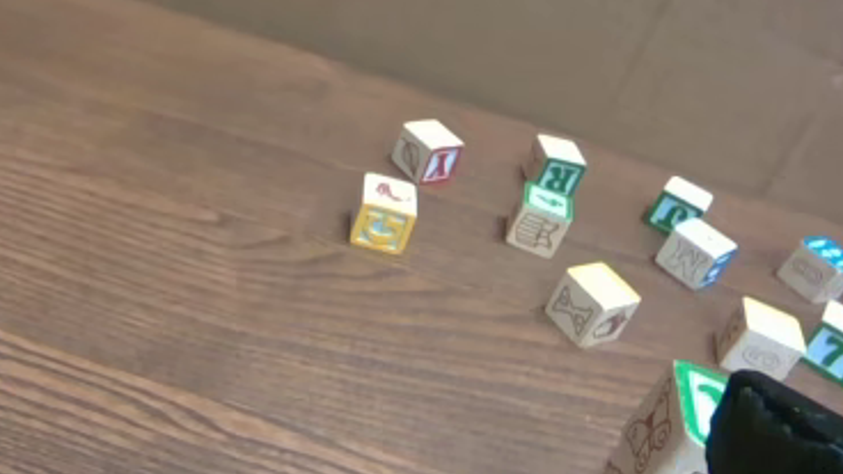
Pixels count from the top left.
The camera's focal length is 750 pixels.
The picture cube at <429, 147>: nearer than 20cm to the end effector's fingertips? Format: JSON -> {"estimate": false}
